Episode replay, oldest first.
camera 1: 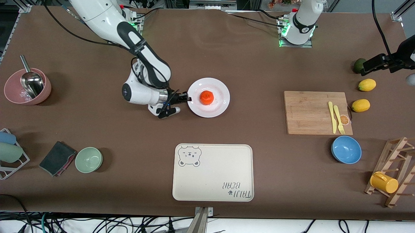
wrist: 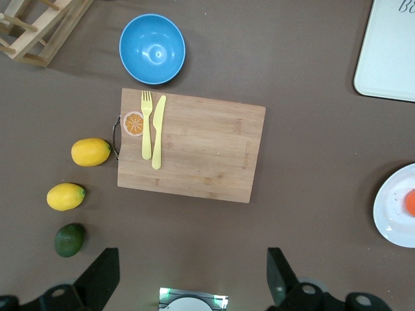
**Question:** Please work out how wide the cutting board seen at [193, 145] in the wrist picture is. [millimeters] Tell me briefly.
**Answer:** The cutting board seen at [193, 145] in the wrist picture: about 326 mm.

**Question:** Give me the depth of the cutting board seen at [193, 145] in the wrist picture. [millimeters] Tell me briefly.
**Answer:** Somewhere near 596 mm.

